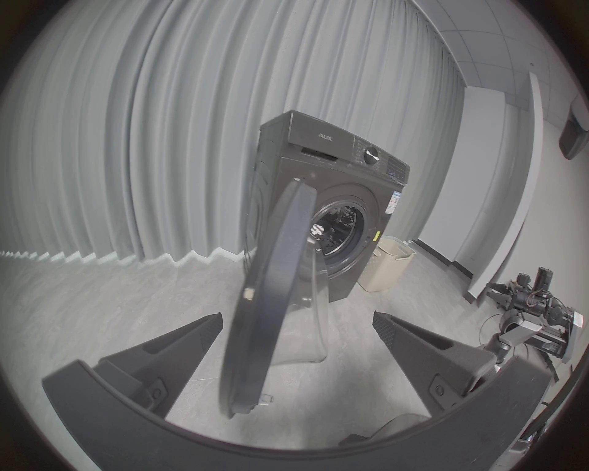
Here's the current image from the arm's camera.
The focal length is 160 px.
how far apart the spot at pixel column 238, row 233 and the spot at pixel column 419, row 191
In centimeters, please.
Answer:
approx 207.5 centimeters
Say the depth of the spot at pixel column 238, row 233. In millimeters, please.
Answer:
Depth: 990 millimeters.
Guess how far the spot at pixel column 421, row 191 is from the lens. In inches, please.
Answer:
It's roughly 63.7 inches from the lens.
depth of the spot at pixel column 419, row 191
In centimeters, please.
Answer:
160.6 centimeters or so.
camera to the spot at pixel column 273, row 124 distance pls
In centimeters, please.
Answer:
45.2 centimeters, roughly.
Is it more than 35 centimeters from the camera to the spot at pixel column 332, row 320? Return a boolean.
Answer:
True
